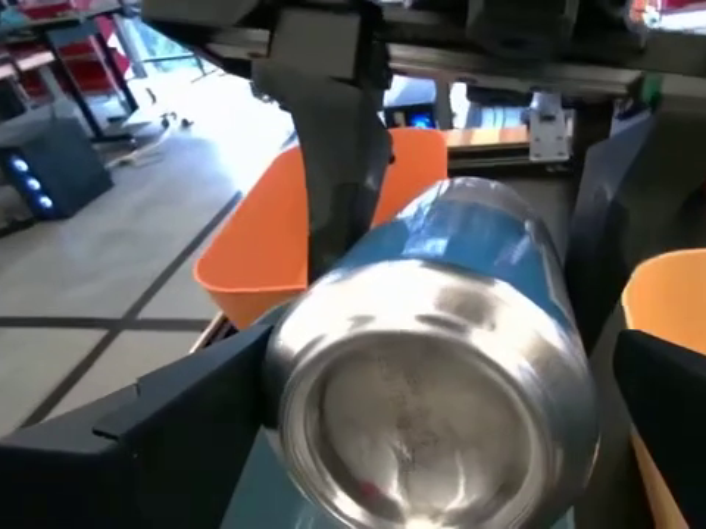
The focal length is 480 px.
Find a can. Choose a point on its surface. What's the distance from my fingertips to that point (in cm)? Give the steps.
Where the fingertips would meet: at (448, 352), depth ≈ 11.0 cm
Can: at (431, 394), depth ≈ 8.2 cm
Ahead = object depth - fingertip depth = 8.2 - 11.0 = -2.8 cm
Right of the fingertips ≈ -0.5 cm
Down from the fingertips ≈ 0.2 cm
Total distance = √(ahead² + right² + down²) = √((-2.8)² + (-0.5)² + 0.2²) = 2.9 cm
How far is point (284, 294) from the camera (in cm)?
34.1
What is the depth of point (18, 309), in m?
2.170
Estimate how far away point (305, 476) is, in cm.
9.3
